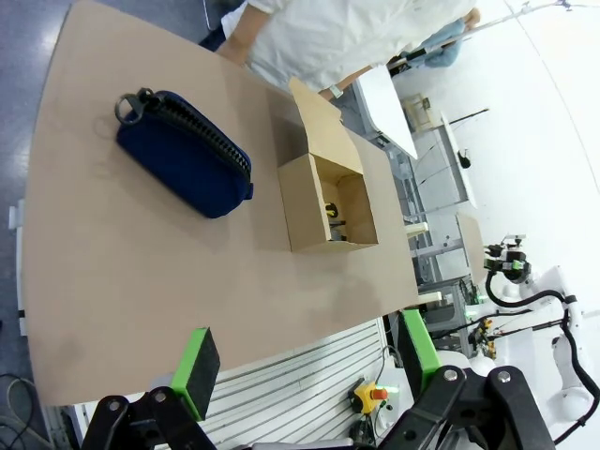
can see the pouch:
Yes
the spot at pixel x=320, y=92 range from camera:
0.96m
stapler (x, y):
Not visible
